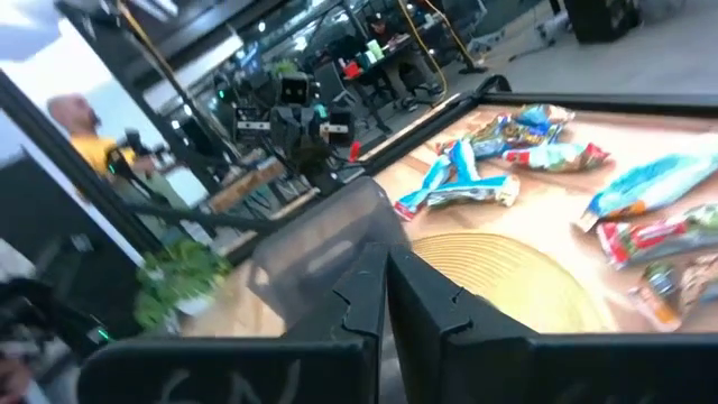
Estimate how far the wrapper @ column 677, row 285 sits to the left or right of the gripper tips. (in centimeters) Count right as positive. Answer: 18.2
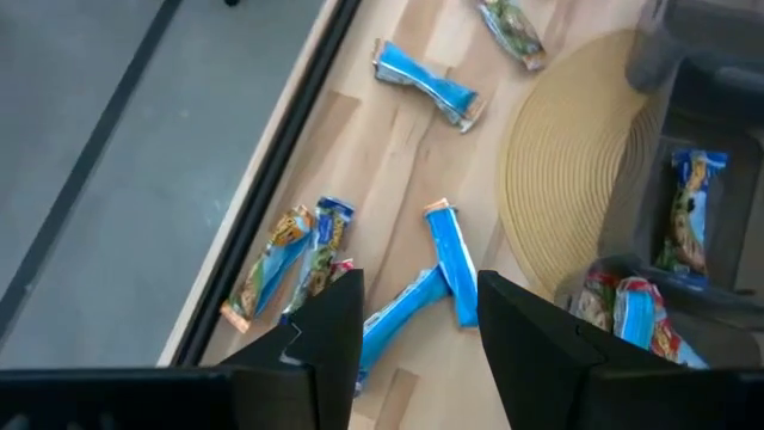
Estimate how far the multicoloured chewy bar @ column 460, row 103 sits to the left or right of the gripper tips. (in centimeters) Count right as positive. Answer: 6.5
